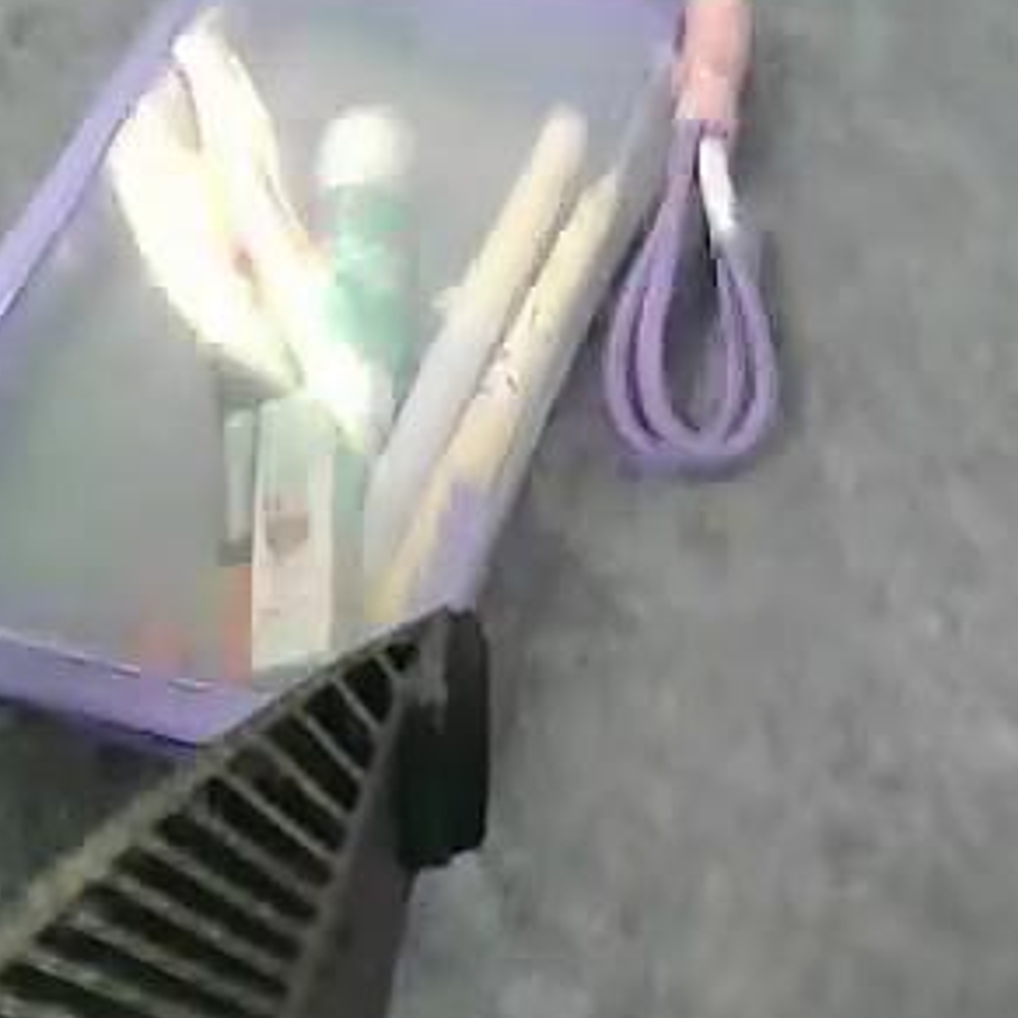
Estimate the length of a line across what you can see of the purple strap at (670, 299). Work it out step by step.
Physical span ≈ 3.3 cm
Edges: (617, 299), (760, 299)
Apparent span = 760 − 617 = 143 px
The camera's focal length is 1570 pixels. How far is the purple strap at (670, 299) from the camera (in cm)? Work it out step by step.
Depth = focal length × physical span / apparent span = 1570 × 3.3 / 143 = 36.2 cm
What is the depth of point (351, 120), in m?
0.381
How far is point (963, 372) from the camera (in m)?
0.360
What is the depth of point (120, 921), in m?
0.093
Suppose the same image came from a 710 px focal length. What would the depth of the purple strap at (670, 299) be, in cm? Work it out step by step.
Depth = focal length × physical span / apparent span = 710 × 3.3 / 143 = 16.4 cm
